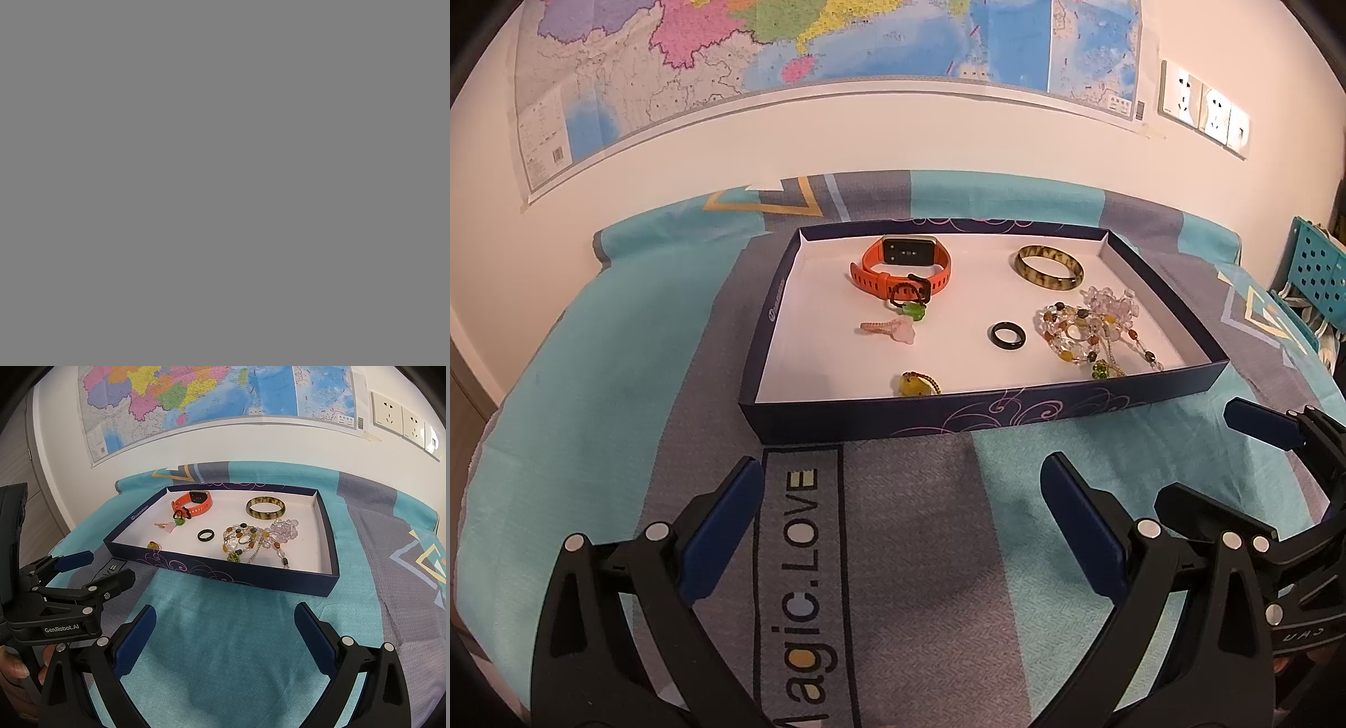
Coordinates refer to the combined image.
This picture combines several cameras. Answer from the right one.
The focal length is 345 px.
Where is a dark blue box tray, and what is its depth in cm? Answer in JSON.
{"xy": [988, 412], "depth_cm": 15.4}
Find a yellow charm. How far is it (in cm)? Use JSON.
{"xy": [918, 385], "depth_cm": 17.3}
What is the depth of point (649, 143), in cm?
27.4
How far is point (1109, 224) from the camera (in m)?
0.38
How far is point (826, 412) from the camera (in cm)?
14.2
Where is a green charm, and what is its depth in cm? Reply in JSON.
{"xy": [913, 310], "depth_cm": 21.8}
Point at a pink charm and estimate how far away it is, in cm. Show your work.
Pixel: (893, 329)
Edges: (870, 321), (915, 332)
Apparent size = √((915 - 870)² + (332 - 321)²) = 46 px
Actual size ≈ 2.8 cm
Depth = focal length × actual size / apparent size = 345 × 2.8 / 46 = 21.0 cm
